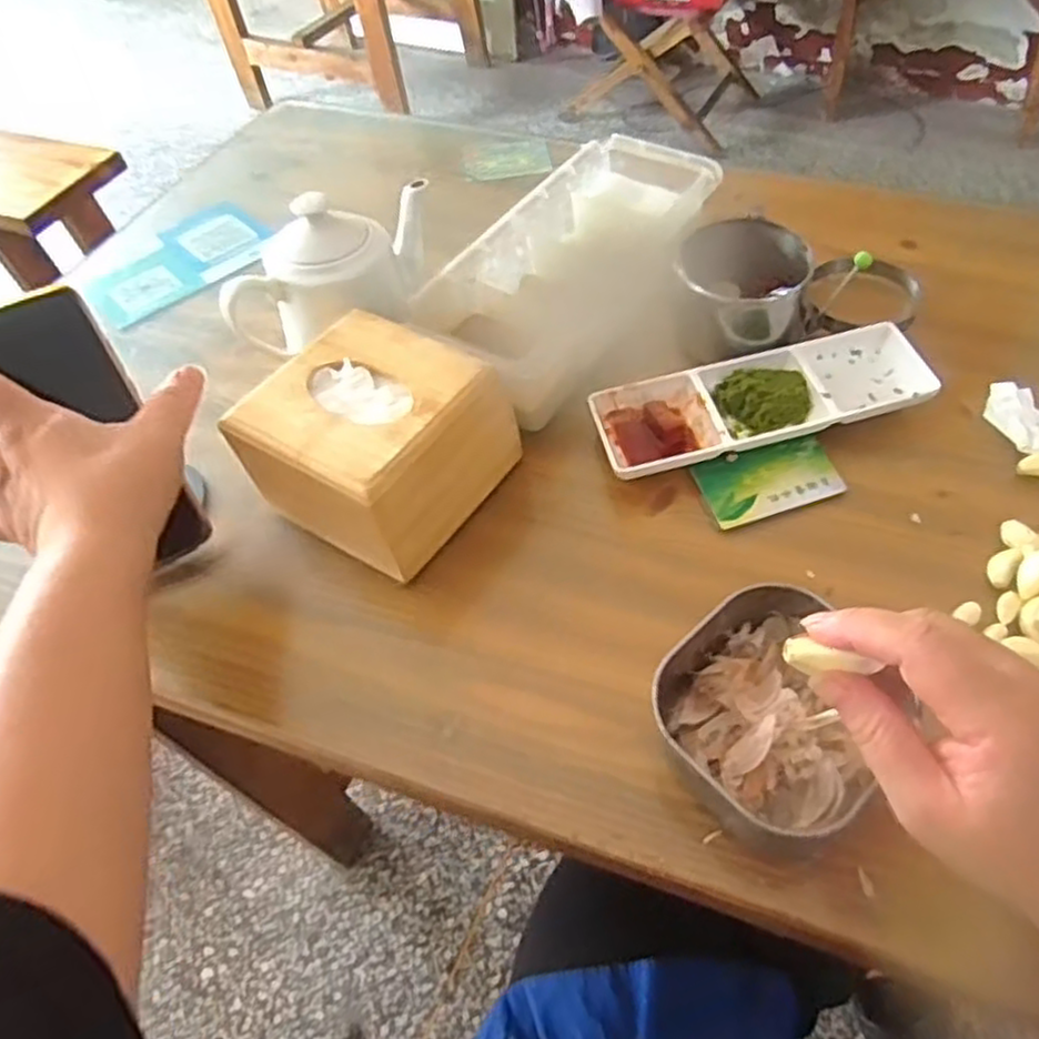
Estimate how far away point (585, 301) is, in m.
0.541
